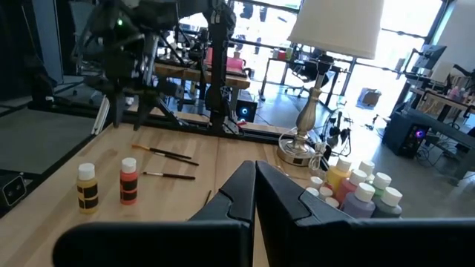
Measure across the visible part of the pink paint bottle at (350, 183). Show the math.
Actual span ≈ 7.6 cm
Edges: (336, 198), (363, 171)
Span in the image = √((363 - 336)² + (198 - 171)²) = 38 px
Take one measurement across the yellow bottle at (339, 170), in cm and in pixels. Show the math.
Actual span ≈ 6.4 cm
Edges: (329, 184), (348, 161)
Span in the image = √((348 - 329)² + (184 - 161)²) = 30 px
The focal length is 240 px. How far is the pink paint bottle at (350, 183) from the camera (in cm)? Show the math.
Depth = focal length · actual span / span in the image = 240 · 7.6 / 38 = 48.0 cm
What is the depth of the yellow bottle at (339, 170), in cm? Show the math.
Depth = focal length · actual span / span in the image = 240 · 6.4 / 30 = 51.2 cm
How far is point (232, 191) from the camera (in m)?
0.074
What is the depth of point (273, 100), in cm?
434.0
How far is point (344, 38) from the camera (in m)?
0.607
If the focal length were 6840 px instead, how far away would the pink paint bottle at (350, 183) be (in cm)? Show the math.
Depth = focal length · actual span / span in the image = 6840 · 7.6 / 38 = 1368.0 cm
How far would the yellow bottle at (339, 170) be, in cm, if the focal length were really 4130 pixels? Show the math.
Depth = focal length · actual span / span in the image = 4130 · 6.4 / 30 = 881.1 cm
